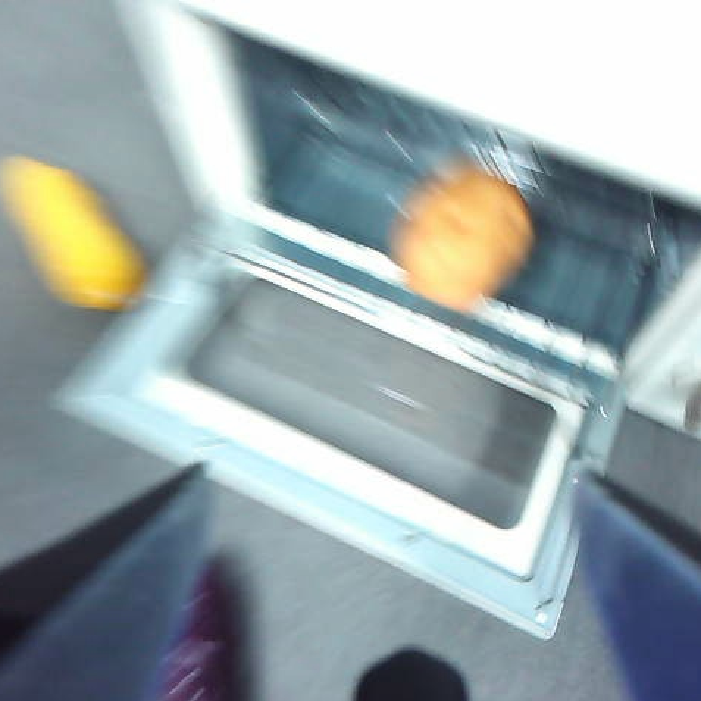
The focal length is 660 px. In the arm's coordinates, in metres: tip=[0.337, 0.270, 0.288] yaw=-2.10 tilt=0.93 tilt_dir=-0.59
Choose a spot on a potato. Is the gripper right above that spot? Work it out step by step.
Potato: pixel (465, 234)
Spot straight below the gripper: (354, 661)
Offset right in the picture ≈ 0.043 m
Offset up in the picture ≈ 0.179 m
Picture right, in the arm's axes = (cos(yaw), sin(yaw)) = (cos(-2.10), sin(-2.10)) = (-0.505, -0.863)
Picture up, in the arm's axes = (-sin(yaw), cos(yaw)) = (0.863, -0.505)
Move = offset right * picture right + offset up * picture up = 0.043 * (-0.505, -0.863) + 0.179 * (0.863, -0.505) = (0.133, -0.128) m
Target = tip + move = (0.337, 0.270) + (0.133, -0.128) = (0.470, 0.142) m
Length of the move = sqrt(0.133^2 + (-0.128)^2) = 0.185 m
Lined up (within 0.02 m)? 0.185 >= 0.02, so no
